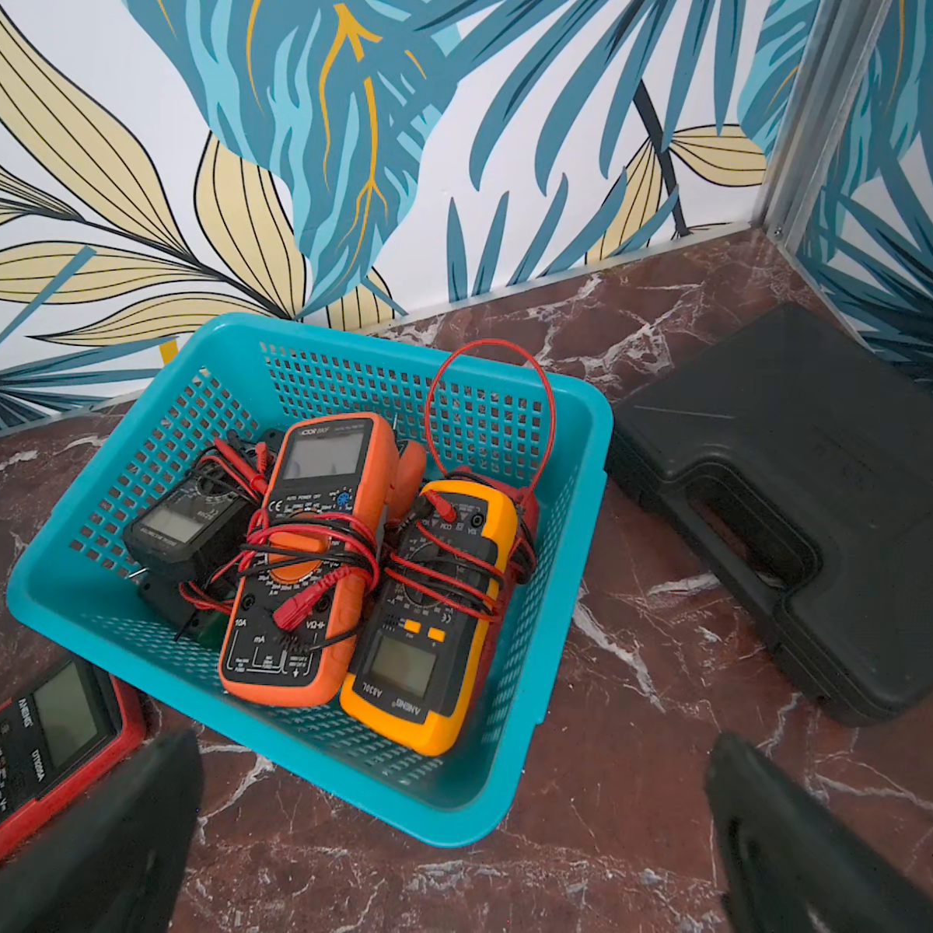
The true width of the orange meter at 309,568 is 0.081 meters.
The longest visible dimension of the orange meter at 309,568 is 0.175 meters.
